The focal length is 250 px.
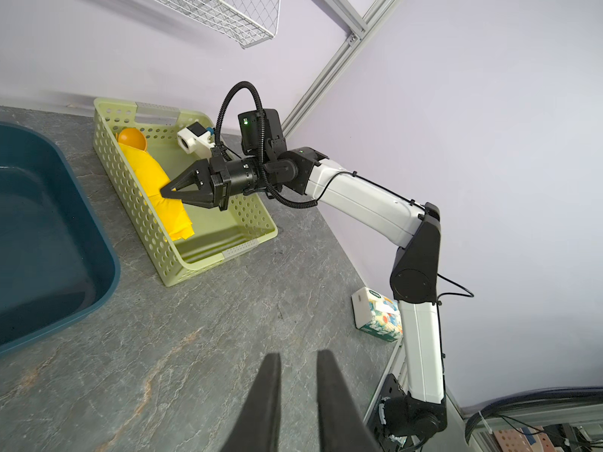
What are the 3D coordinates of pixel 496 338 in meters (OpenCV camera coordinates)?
(0.513, 0.278, 0.691)

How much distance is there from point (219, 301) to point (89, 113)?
0.409 meters

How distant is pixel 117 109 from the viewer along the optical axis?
39.5cm

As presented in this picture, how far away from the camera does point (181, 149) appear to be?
21.34 inches

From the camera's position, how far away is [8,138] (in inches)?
11.73

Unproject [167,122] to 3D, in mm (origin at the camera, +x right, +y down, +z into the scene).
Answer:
(-263, -190, 487)

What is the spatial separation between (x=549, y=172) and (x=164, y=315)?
0.816 metres

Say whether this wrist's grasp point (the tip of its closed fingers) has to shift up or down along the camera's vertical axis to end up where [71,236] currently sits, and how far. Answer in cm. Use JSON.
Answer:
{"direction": "up", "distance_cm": 3.7}

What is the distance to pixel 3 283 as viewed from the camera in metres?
0.269

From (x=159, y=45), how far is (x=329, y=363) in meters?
0.577

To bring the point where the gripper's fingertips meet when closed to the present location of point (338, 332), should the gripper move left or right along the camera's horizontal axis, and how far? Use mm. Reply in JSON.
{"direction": "right", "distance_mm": 87}

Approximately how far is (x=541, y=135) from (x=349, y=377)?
651mm

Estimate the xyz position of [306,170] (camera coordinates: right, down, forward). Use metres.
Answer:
(0.008, -0.085, 0.410)

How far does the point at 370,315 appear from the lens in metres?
0.624

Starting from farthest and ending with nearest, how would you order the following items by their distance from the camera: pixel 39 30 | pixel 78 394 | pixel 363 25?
pixel 363 25 > pixel 39 30 > pixel 78 394

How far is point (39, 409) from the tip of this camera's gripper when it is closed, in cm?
32.2

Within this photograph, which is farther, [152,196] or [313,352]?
[313,352]

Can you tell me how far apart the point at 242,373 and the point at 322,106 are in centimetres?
74.4

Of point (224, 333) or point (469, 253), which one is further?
point (469, 253)

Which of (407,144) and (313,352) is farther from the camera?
(407,144)

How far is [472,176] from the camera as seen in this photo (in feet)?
2.156

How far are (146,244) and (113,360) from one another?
0.484 feet

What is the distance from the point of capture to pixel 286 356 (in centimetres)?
46.7

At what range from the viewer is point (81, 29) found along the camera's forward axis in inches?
14.67

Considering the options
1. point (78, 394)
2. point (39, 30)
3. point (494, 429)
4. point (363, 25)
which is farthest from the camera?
point (494, 429)

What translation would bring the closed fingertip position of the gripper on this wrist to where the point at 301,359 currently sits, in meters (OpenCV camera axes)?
(0.003, 0.186, 0.390)

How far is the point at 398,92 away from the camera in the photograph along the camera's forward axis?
70.7cm
